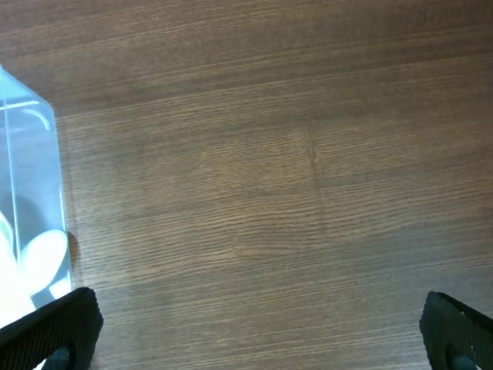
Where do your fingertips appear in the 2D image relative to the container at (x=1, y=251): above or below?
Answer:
below
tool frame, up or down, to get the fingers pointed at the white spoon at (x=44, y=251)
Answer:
down
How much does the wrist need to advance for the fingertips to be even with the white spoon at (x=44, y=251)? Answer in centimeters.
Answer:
13.6 cm
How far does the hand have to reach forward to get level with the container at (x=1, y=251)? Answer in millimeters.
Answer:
127 mm
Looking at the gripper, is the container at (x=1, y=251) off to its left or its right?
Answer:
left
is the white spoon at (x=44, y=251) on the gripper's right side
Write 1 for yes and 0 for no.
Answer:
0
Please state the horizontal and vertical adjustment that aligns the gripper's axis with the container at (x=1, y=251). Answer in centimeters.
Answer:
left: 19.1 cm, down: 7.5 cm
